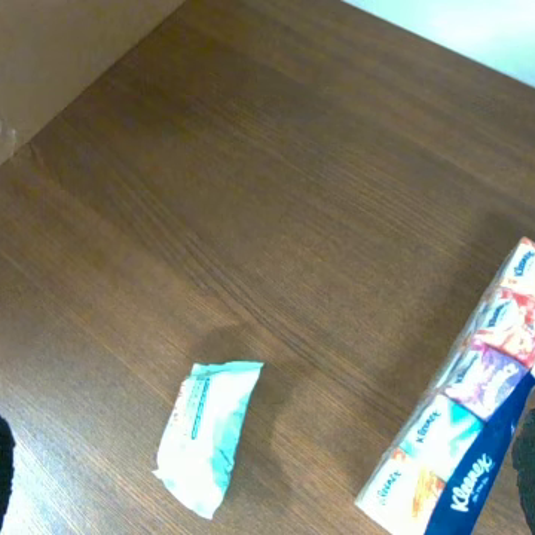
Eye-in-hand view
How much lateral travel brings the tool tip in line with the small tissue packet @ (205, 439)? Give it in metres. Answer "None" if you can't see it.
left 0.061 m
